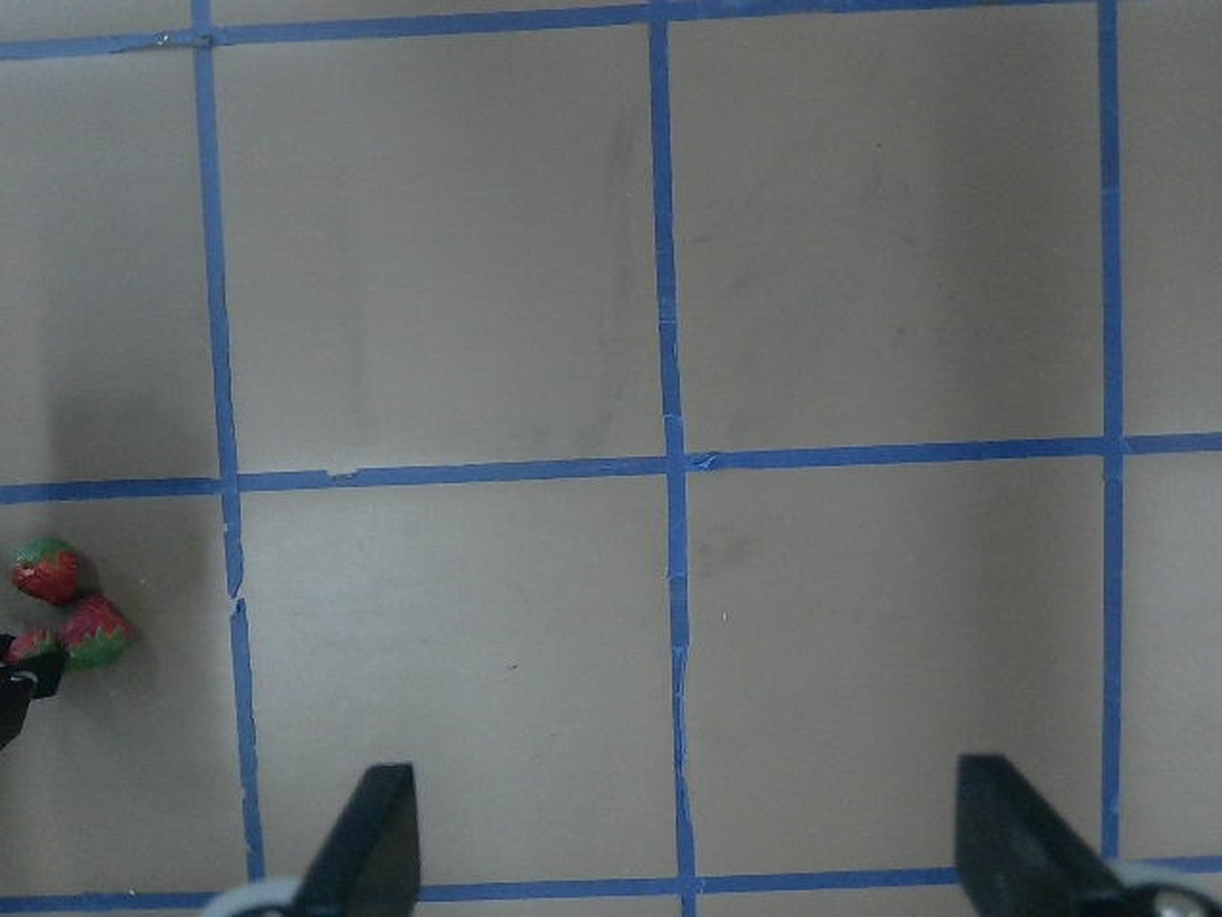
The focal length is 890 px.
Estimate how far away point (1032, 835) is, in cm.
11.9
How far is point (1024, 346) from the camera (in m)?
0.475
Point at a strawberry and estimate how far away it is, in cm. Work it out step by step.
Location: (44, 564)
Opposite edges: (39, 597), (54, 539)
Span in the image = sqrt((54 - 39)^2 + (597 - 539)^2) = 60 px
True span ≈ 3.1 cm
Depth = focal length * true span / span in the image = 890 * 3.1 / 60 = 46.0 cm
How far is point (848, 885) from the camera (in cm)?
49.7
